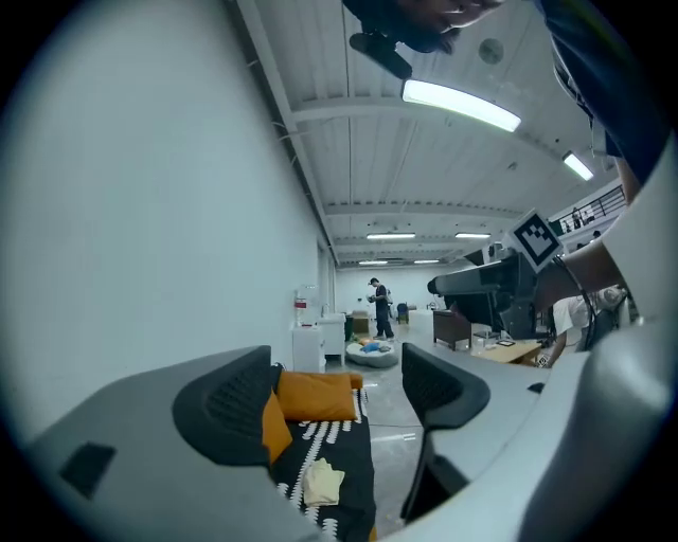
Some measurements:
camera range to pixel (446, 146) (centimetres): 160
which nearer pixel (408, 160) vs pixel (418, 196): pixel (408, 160)
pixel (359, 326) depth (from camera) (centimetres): 444
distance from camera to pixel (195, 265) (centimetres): 54
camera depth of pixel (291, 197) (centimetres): 186
